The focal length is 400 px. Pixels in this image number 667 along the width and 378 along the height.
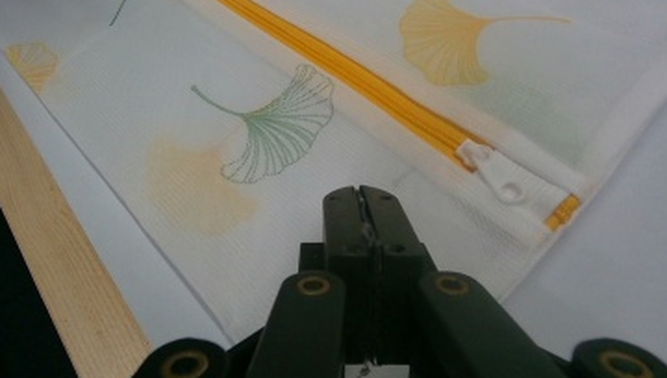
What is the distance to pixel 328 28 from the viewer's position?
0.551 feet

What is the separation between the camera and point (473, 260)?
4.55 inches

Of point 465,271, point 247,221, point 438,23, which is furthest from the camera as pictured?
point 438,23

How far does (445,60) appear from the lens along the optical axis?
5.88 inches

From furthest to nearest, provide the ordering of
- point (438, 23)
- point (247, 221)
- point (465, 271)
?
point (438, 23) → point (247, 221) → point (465, 271)

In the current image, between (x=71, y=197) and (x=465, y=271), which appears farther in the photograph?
(x=71, y=197)

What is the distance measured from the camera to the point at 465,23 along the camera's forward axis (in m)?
0.157

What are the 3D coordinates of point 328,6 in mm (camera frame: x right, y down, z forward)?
(-2, -79, 175)

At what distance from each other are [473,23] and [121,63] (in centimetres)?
15.2

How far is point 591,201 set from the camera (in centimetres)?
11.8

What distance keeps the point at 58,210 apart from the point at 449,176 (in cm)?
16.8

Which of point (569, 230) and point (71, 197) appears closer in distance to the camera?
point (569, 230)

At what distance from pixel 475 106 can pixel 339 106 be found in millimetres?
47

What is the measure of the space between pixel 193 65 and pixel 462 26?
0.111 metres

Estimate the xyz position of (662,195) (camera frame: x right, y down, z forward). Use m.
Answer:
(0.095, 0.002, 0.117)

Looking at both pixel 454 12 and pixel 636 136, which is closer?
pixel 636 136

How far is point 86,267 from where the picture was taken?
0.528ft

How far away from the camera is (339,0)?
0.575ft

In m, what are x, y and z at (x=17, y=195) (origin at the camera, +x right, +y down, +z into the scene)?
(-0.150, 0.003, 0.185)

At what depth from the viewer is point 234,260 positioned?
13.0cm

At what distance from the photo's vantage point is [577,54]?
14.3 centimetres

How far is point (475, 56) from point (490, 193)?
56 millimetres

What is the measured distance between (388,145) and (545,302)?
0.218ft
